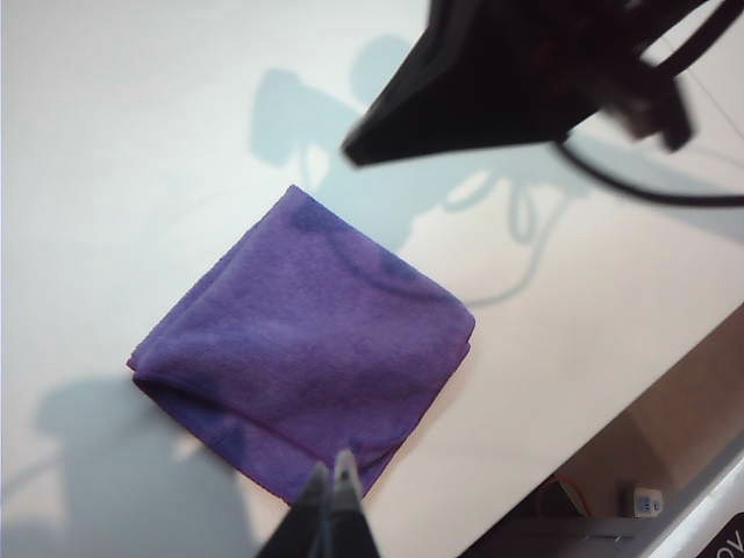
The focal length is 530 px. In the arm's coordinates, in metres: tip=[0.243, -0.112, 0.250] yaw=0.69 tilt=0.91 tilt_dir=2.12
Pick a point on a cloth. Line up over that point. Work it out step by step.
Cloth: at (314, 348)
Where the gripper would land: (290, 494)
Error right in the image ≈ 0.006 m
Error up in the image ≈ 0.074 m
Image right, in the arm's axes = (cos(yaw), sin(yaw)) = (cos(0.69), sin(0.69)) = (0.771, 0.637)
Image up, in the arm's axes = (-sin(yaw), cos(yaw)) = (-0.637, 0.771)
Move = error right × image right + error up × image up = 0.006 × (0.771, 0.637) + 0.074 × (-0.637, 0.771) = (-0.043, 0.061) m
Target = tip + move = (0.243, -0.112) + (-0.043, 0.061) = (0.200, -0.051) m
Distance to move = √((-0.043)² + 0.061²) = 0.075 m
Lined up to begin with (within 0.02 m)? 0.075 ≥ 0.02, so no
